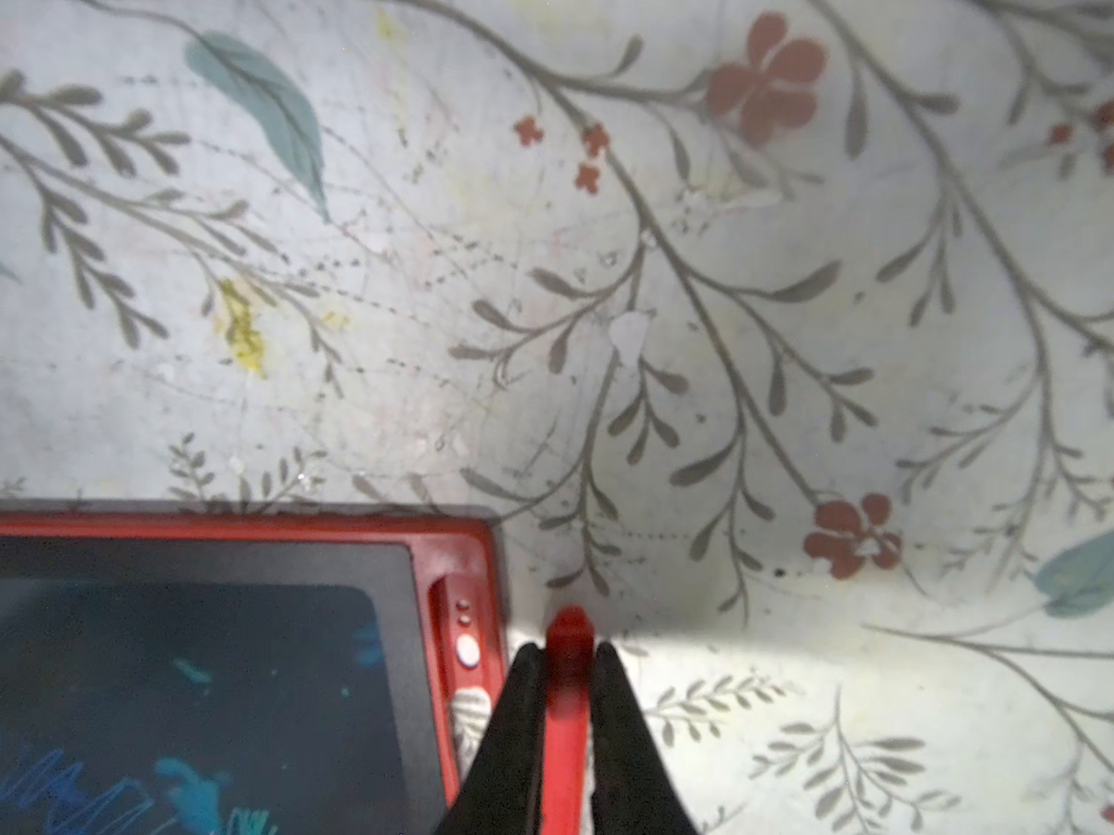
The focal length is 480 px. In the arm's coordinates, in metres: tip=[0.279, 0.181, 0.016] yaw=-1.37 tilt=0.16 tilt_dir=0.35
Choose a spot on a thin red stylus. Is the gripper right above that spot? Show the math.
Thin red stylus: pixel (572, 629)
Going straight down, the gripper lands at: (575, 662)
Gap right in the picture ≈ 0.000 m
Gap up in the picture ≈ 0.004 m
Picture right, in the arm's axes = (cos(yaw), sin(yaw)) = (cos(-1.37), sin(-1.37)) = (0.199, -0.980)
Picture up, in the arm's axes = (-sin(yaw), cos(yaw)) = (0.980, 0.199)
Move = gap right * picture right + gap up * picture up = 0.000 * (0.199, -0.980) + 0.004 * (0.980, 0.199) = (0.004, 0.001) m
Goal = tip + move = (0.279, 0.181) + (0.004, 0.001) = (0.283, 0.182) m
Length of the move = sqrt(0.004^2 + 0.001^2) = 0.004 m
Lined up (within 0.02 m)? 0.004 < 0.02, so yes
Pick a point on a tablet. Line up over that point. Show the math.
Tablet: pixel (159, 675)
Going straight down, the gripper lands at: (575, 662)
Gap right in the picture ≈ -0.090 m
Gap up in the picture ≈ -0.009 m
Picture right, in the arm's axes = (cos(yaw), sin(yaw)) = (cos(-1.37), sin(-1.37)) = (0.199, -0.980)
Picture up, in the arm's axes = (-sin(yaw), cos(yaw)) = (0.980, 0.199)
Move = gap right * picture right + gap up * picture up = -0.090 * (0.199, -0.980) + (-0.009) * (0.980, 0.199) = (-0.027, 0.086) m
Goal = tip + move = (0.279, 0.181) + (-0.027, 0.086) = (0.252, 0.267) m
Length of the move = sqrt((-0.027)^2 + 0.086^2) = 0.090 m
Lined up to begin with (within 0.02 m)? 0.090 >= 0.02, so no
